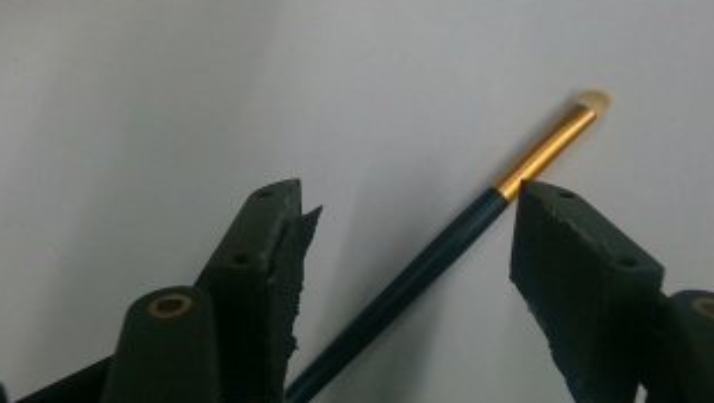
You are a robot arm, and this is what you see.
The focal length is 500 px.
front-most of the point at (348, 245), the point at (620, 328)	the point at (620, 328)
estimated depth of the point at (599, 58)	14.8 centimeters
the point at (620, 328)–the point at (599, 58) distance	10.4 centimeters
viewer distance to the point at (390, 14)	15.0 centimeters
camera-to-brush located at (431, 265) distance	13.4 centimeters
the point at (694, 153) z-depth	14.3 centimeters
